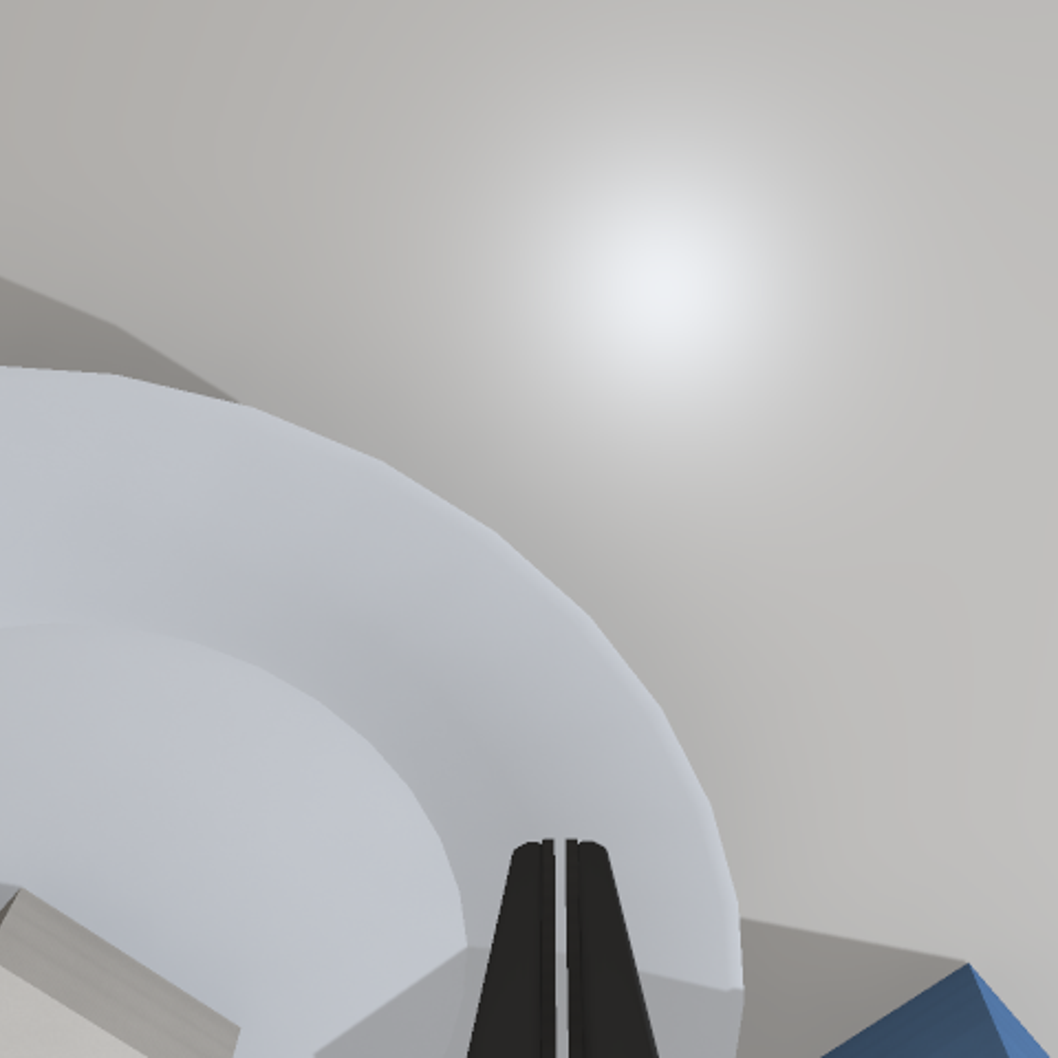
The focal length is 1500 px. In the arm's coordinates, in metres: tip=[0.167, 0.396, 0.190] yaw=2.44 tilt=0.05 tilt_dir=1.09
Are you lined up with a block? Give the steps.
Block: pixel (67, 997)
Where the gripper would land: (547, 433)
Error right in the picture ≈ -0.087 m
Error up in the picture ≈ -0.097 m
Picture right, in the arm's axes = (cos(yaw), sin(yaw)) = (cos(2.44), sin(2.44)) = (-0.764, 0.645)
Picture up, in the arm's axes = (-sin(yaw), cos(yaw)) = (-0.645, -0.764)
Move = error right × picture right + error up × picture up = -0.087 × (-0.764, 0.645) + (-0.097) × (-0.645, -0.764) = (0.129, 0.018) m
Goal = tip + move = (0.167, 0.396) + (0.129, 0.018) = (0.296, 0.414) m
Length of the move = √(0.129² + 0.018²) = 0.130 m
Lined up (within 0.02 m)? 0.130 ≥ 0.02, so no
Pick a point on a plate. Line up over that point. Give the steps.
Plate: pixel (135, 724)
Where the gripper would land: (547, 433)
Error right in the picture ≈ -0.074 m
Error up in the picture ≈ -0.052 m
Picture right, in the arm's axes = (cos(yaw), sin(yaw)) = (cos(2.44), sin(2.44)) = (-0.764, 0.645)
Picture up, in the arm's axes = (-sin(yaw), cos(yaw)) = (-0.645, -0.764)
Move = error right × picture right + error up × picture up = -0.074 × (-0.764, 0.645) + (-0.052) × (-0.645, -0.764) = (0.090, -0.008) m
Goal = tip + move = (0.167, 0.396) + (0.090, -0.008) = (0.257, 0.388) m
Length of the move = √(0.090² + (-0.008)²) = 0.090 m
Lined up before the move (within 0.02 m)? 0.090 ≥ 0.02, so no
